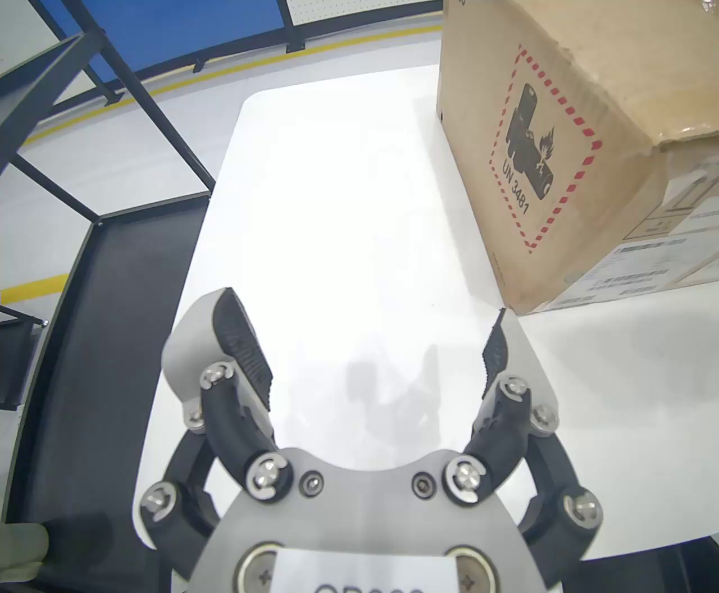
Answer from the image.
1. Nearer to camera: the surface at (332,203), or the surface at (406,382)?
The surface at (406,382).
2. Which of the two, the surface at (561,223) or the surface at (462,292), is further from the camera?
The surface at (462,292).
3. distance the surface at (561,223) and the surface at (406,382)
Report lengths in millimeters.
153 mm.
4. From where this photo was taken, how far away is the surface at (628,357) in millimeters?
204 mm.
